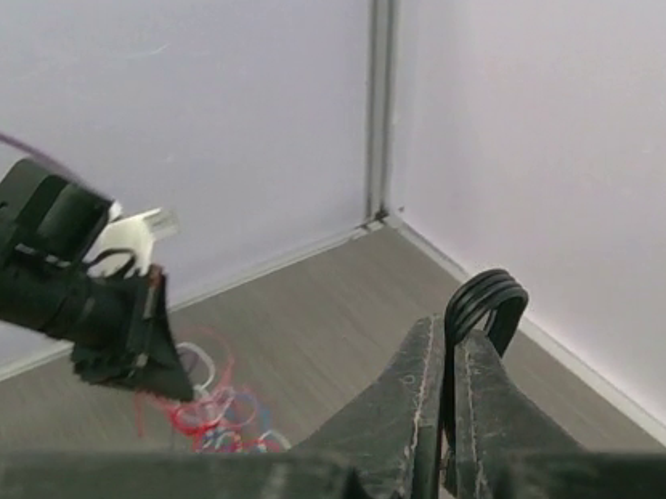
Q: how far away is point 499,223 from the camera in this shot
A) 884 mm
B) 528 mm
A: A)
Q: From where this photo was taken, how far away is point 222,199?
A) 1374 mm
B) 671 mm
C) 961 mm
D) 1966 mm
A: C)
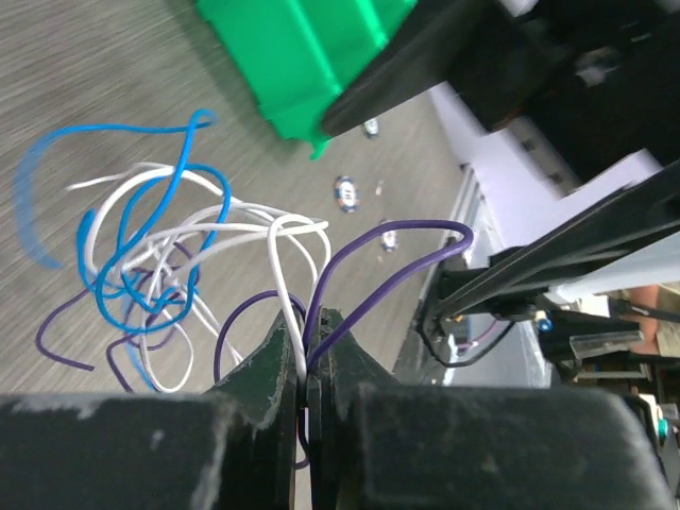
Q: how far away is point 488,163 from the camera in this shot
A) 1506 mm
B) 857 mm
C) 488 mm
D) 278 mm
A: B)
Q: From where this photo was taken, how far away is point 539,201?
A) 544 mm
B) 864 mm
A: B)
